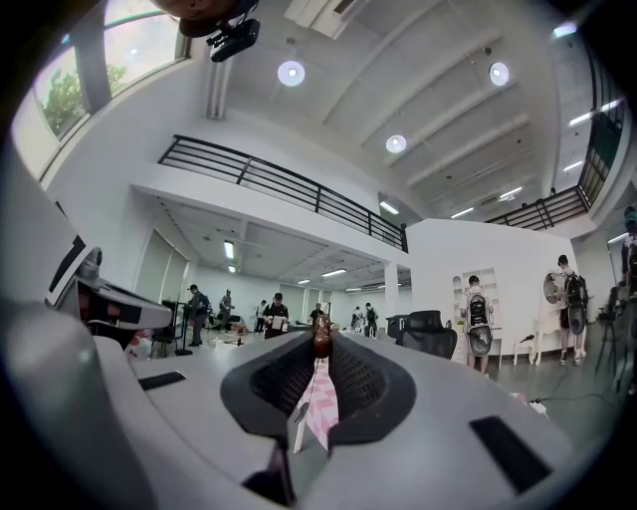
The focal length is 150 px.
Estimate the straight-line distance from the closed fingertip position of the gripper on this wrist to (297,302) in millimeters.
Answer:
7684

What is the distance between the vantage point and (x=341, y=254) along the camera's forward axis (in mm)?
4119

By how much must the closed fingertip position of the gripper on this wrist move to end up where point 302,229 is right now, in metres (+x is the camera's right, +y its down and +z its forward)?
(-0.348, -0.521, 2.471)

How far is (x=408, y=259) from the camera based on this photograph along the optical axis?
165.19 inches

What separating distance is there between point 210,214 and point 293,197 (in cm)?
169.9

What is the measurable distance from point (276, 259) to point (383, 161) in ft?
17.703

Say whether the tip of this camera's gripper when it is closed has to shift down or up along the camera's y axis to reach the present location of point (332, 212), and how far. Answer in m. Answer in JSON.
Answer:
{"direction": "up", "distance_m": 1.029}

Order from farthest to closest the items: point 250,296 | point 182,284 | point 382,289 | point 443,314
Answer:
point 382,289 → point 250,296 → point 182,284 → point 443,314

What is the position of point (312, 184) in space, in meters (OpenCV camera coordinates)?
(-0.238, -1.624, 3.216)

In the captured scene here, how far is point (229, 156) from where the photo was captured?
2.379 meters

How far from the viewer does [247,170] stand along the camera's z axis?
8.273ft

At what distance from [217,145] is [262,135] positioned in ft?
4.083

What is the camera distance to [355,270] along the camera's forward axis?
5555 millimetres

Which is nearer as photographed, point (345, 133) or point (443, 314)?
point (443, 314)

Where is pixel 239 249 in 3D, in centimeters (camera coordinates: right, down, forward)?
(-239.9, -20.2, 402.6)

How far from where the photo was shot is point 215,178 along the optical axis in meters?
1.935

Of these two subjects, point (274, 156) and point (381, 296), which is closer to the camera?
point (274, 156)

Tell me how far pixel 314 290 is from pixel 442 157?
814.9 cm

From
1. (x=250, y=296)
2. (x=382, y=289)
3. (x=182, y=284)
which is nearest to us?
(x=182, y=284)

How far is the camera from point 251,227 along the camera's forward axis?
9.797 feet

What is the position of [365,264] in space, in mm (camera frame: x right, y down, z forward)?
(1425, 262, 4863)

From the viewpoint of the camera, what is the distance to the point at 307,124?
11.461 feet

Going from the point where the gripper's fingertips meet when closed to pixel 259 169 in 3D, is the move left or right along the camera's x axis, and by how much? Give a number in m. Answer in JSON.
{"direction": "left", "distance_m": 1.213}

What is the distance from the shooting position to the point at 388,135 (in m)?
4.026

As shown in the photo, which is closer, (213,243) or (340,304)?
(213,243)

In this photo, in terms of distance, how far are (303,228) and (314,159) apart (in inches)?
90.90

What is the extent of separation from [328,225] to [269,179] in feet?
4.854
